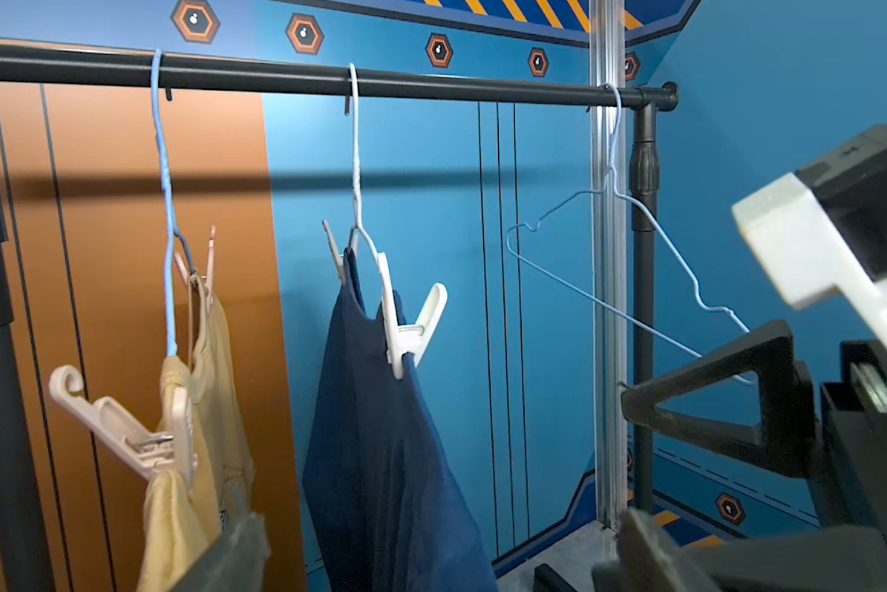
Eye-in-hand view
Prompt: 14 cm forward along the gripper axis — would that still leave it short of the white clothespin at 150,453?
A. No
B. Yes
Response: A.

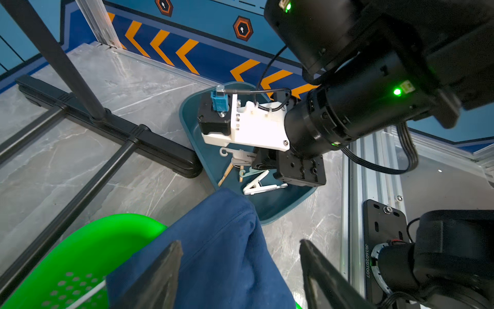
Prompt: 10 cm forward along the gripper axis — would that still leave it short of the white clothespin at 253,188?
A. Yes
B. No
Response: A.

